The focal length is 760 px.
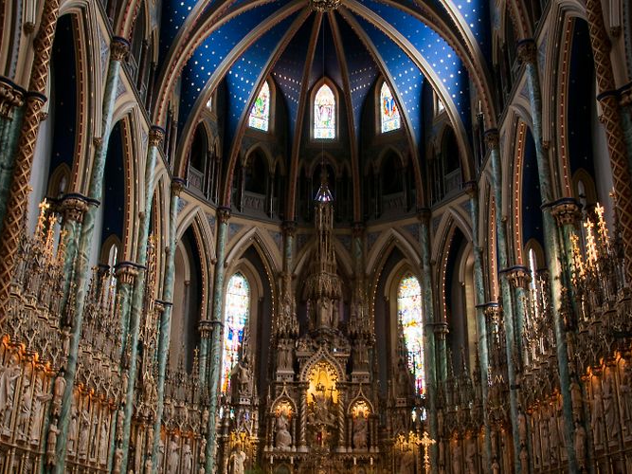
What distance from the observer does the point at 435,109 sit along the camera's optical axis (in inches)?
1257

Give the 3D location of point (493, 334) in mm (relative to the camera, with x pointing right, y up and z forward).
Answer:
(5772, -3164, 24631)

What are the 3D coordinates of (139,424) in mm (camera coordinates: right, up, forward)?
(-5413, -5748, 23274)

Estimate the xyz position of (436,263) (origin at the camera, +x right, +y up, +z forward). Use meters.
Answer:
(4.81, -1.04, 30.23)

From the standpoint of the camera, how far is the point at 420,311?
3131 cm

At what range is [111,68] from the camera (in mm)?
20399

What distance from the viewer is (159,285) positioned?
2667 centimetres

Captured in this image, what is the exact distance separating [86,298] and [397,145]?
17.6m

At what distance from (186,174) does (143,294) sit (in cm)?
699

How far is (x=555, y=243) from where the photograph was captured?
18.7 m

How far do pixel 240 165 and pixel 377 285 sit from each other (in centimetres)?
788

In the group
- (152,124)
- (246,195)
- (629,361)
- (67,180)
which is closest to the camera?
(629,361)

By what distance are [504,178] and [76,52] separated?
43.2 feet

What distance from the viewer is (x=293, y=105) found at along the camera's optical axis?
3388cm

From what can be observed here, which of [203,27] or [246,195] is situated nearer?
[203,27]

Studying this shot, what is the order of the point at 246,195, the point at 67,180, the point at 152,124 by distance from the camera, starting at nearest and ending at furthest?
the point at 67,180
the point at 152,124
the point at 246,195

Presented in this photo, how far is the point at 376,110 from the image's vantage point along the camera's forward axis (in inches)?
1354

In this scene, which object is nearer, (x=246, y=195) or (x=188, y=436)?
(x=188, y=436)

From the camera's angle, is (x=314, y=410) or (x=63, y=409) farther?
(x=314, y=410)

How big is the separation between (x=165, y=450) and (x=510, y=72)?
1674cm

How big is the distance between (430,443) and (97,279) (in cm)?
1289

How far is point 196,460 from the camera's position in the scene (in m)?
27.3

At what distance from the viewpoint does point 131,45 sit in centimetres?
2293
